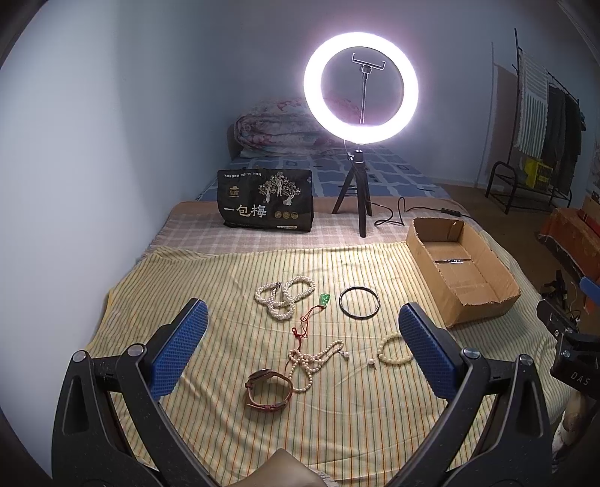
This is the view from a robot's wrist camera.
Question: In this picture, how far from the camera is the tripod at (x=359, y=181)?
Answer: 0.529 m

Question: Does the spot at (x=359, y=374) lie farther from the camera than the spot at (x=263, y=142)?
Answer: no

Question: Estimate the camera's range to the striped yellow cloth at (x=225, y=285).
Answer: 0.411 m

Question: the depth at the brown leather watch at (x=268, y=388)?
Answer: 0.255 m

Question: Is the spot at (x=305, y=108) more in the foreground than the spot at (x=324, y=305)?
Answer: no

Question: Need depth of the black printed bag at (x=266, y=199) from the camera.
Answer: 0.541 m

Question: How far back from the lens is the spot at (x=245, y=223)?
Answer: 0.570 m

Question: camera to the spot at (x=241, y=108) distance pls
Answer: 1.292 m

